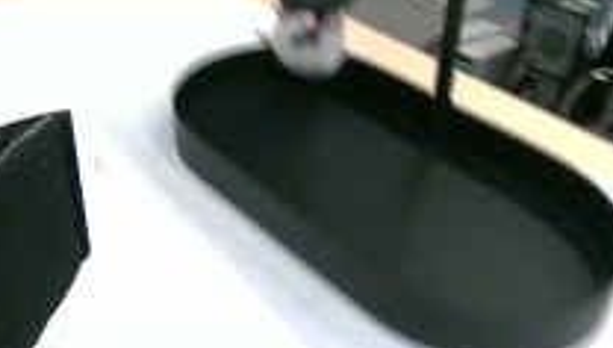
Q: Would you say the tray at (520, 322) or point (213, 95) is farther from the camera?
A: point (213, 95)
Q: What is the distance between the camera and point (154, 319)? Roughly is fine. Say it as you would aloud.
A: thirty-one centimetres
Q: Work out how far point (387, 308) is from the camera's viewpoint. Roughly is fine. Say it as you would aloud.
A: thirty centimetres
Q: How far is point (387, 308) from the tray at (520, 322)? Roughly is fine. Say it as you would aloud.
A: six centimetres
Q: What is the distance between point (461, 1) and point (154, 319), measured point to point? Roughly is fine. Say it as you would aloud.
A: twenty-four centimetres
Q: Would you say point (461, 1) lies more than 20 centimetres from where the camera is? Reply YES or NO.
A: YES
